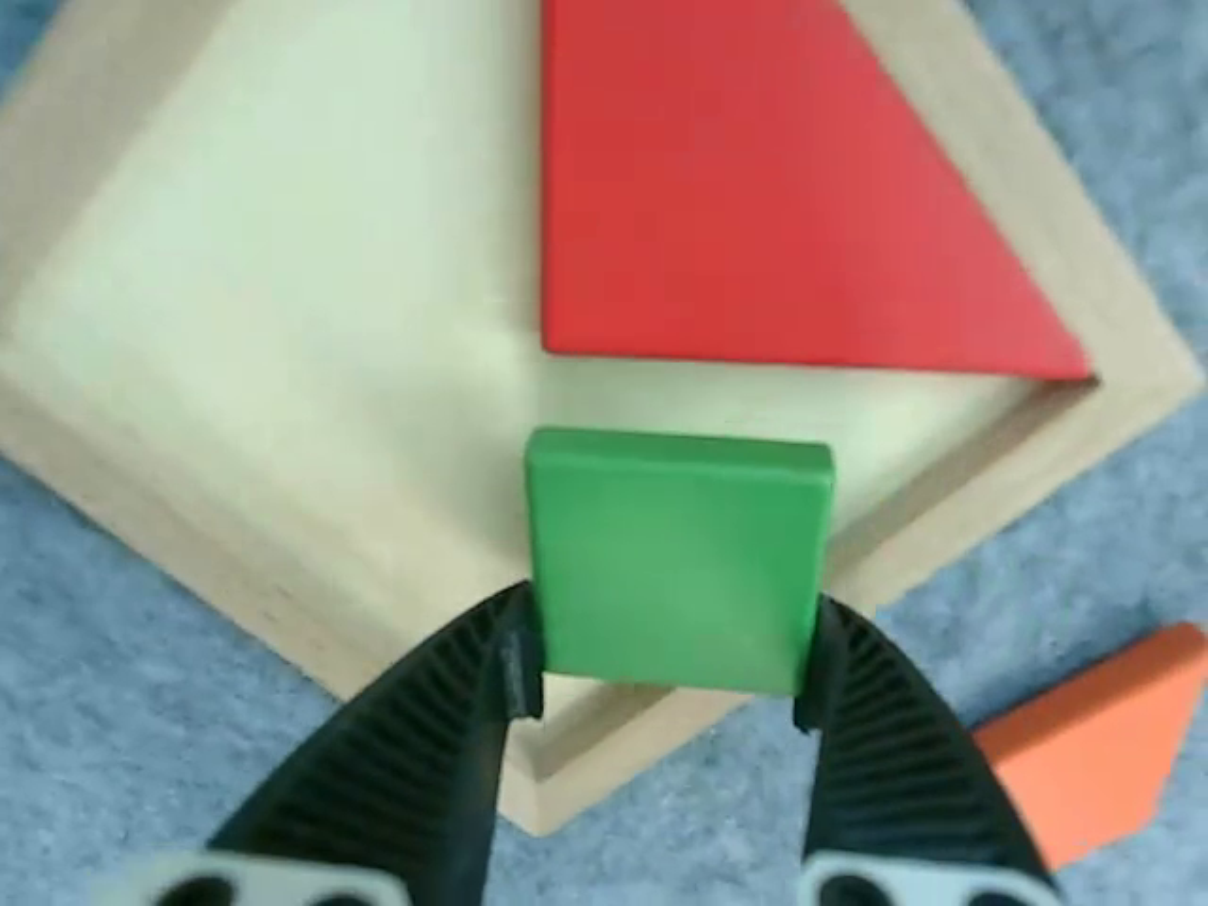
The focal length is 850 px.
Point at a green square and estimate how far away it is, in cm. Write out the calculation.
Pixel: (680, 555)
Edges: (532, 553), (821, 570)
Apparent size = sqrt((821 - 532)**2 + (570 - 553)**2) = 289 px
True size ~ 3.5 cm
Depth = focal length * true size / apparent size = 850 * 3.5 / 289 = 10.3 cm
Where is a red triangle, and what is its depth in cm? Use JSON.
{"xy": [755, 189], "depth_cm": 9.7}
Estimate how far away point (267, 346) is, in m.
0.112
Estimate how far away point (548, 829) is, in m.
0.144
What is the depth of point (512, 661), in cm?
10.5
